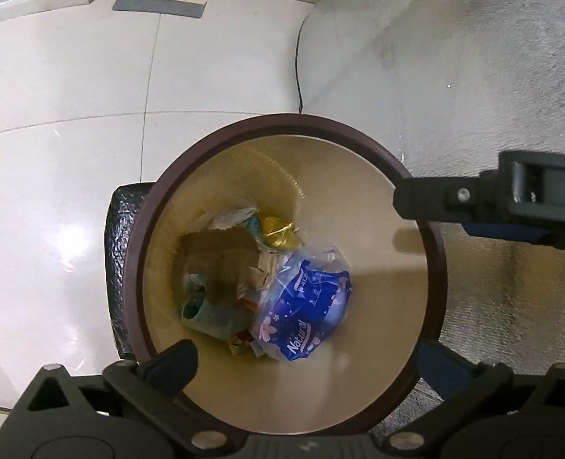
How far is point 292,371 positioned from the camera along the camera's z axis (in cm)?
33.2

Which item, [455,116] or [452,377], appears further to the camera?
[455,116]

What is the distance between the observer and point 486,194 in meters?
0.102

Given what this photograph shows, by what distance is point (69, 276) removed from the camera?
60.3cm

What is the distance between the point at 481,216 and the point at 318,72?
25.47 inches

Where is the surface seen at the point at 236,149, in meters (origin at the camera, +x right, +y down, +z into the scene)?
(-0.033, -0.057, 0.233)

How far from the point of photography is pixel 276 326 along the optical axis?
36.1cm

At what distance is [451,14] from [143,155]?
0.628 metres

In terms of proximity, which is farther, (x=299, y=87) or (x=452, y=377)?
(x=299, y=87)

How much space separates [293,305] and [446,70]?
0.327 metres

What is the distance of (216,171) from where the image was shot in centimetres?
25.7

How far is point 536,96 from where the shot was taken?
0.215 meters

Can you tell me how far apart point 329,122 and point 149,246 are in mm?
152

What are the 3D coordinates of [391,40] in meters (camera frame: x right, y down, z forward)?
(0.153, -0.284, 0.420)

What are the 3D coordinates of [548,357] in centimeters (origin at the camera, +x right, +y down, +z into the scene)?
(22.2, 10.1, 19.9)

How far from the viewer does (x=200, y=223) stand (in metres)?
0.394

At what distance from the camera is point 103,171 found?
64.5cm

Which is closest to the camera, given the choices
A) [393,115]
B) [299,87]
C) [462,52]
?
[462,52]

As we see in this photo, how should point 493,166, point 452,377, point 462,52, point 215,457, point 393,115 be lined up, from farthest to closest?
point 393,115 → point 462,52 → point 493,166 → point 452,377 → point 215,457

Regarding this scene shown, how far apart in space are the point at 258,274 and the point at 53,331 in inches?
21.03

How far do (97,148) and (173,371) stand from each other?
27.08 inches

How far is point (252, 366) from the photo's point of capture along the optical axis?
0.355 meters

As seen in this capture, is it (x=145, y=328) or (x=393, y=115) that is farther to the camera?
(x=393, y=115)
